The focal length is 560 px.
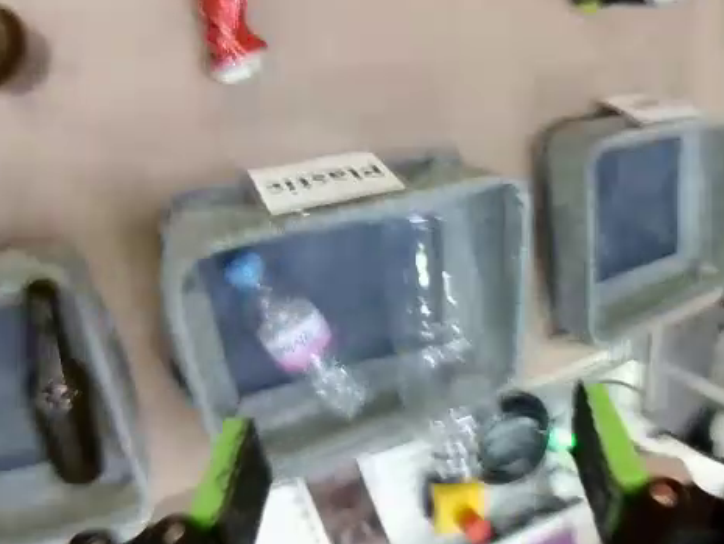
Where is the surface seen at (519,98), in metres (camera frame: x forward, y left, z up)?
(0.531, -0.156, 0.173)

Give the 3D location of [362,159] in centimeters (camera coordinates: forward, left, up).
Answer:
(46.9, 0.0, 9.4)

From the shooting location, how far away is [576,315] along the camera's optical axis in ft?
1.826

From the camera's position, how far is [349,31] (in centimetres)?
45.2

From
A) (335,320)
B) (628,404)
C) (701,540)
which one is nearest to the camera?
(701,540)

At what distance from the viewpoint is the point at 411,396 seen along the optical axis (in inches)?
20.84

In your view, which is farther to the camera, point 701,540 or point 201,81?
point 201,81

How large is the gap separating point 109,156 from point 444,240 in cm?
30.2

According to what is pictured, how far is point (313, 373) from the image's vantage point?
1.540 ft

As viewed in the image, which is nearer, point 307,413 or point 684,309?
point 307,413

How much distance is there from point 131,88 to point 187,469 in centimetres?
34.8

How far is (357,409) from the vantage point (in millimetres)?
520

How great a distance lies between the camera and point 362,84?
0.469 meters

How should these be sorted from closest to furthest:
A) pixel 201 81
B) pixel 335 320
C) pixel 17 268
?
pixel 17 268 < pixel 201 81 < pixel 335 320

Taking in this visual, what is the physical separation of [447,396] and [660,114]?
380 mm

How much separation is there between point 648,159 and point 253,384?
1.699 feet

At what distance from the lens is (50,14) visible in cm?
35.5

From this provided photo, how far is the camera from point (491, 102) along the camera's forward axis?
520 mm

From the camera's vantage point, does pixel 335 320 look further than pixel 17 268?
Yes

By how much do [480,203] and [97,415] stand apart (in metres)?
0.364

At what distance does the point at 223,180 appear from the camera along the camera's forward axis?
44.6 centimetres

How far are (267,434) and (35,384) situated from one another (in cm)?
21.7

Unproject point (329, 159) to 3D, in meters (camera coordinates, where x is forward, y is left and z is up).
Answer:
(0.468, 0.028, 0.094)
